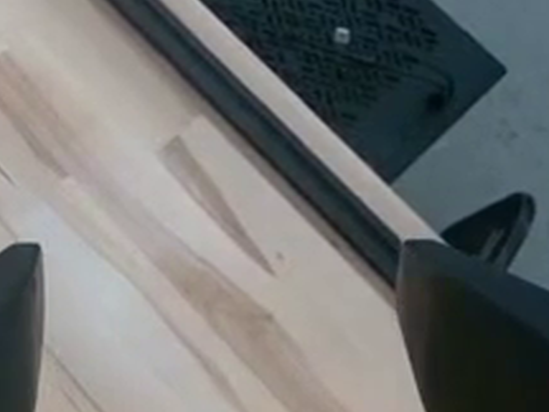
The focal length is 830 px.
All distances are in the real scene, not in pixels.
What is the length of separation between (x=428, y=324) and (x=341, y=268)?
42.1 centimetres

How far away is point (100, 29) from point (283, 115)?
13.3 centimetres

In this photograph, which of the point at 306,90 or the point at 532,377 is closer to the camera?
the point at 532,377

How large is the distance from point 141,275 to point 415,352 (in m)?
0.406

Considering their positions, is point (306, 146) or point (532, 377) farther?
point (306, 146)

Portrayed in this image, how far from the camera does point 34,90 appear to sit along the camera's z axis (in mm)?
511

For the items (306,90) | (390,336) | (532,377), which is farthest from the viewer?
(306,90)

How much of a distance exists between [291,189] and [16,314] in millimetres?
442

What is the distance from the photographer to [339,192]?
522mm

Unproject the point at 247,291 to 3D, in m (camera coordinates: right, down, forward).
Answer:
(-0.018, 0.051, 0.508)

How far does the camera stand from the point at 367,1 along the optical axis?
87.7cm

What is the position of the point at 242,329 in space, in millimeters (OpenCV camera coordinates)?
(-21, 73, 503)

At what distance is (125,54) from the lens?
1.727 feet

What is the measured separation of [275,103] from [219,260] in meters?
0.105

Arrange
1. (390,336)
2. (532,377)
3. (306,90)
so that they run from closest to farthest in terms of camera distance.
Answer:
(532,377)
(390,336)
(306,90)

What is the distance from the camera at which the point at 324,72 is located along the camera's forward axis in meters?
0.850

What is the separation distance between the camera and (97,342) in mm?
486

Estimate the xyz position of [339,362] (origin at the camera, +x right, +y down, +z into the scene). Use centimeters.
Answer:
(3.6, 9.1, 51.0)

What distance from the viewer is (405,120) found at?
0.850 metres

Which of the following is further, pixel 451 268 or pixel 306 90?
pixel 306 90

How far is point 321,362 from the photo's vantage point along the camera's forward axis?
0.508 m

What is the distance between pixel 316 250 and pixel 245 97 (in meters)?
0.104

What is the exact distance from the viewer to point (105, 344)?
19.15 inches
